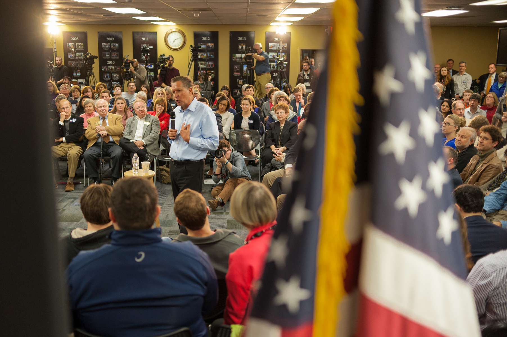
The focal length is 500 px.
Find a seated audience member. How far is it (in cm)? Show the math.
Location: (140, 274)
Opposite edges: (112, 189), (161, 333)
Size in the image = √((161 − 112)² + (333 − 189)²) = 152 px
Actual size ≈ 54.0 cm
Depth = focal length × actual size / size in the image = 500 × 54.0 / 152 = 177.6 cm
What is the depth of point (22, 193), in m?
1.06
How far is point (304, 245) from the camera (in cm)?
115.3
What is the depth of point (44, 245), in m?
1.07
